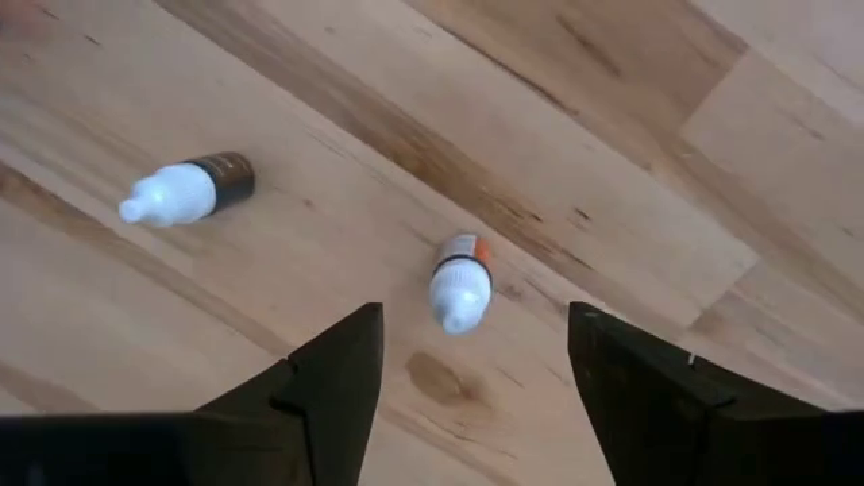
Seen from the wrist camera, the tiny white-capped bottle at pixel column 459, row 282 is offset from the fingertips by 5 mm to the left.
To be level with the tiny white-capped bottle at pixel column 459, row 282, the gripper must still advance 14 mm.
